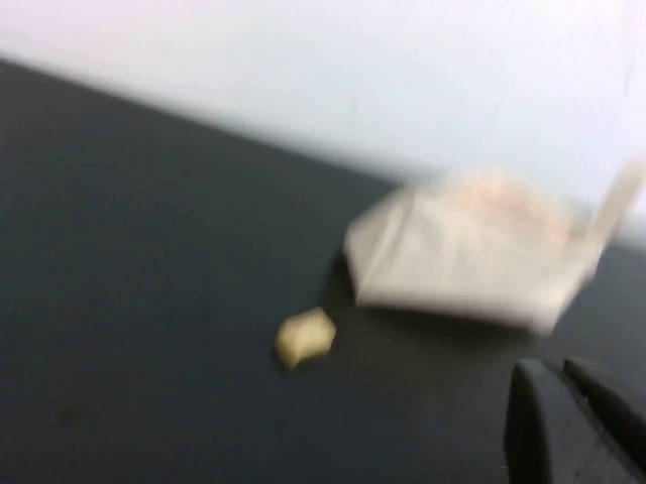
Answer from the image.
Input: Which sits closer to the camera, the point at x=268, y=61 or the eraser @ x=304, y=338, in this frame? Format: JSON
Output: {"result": "eraser @ x=304, y=338"}
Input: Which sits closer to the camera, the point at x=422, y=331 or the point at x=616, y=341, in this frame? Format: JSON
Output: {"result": "point at x=422, y=331"}
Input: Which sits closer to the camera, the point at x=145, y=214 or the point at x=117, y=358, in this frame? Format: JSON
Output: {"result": "point at x=117, y=358"}
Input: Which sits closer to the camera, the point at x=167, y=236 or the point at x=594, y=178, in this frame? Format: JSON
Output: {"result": "point at x=167, y=236"}
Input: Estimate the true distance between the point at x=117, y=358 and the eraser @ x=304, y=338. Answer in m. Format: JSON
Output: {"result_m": 0.121}
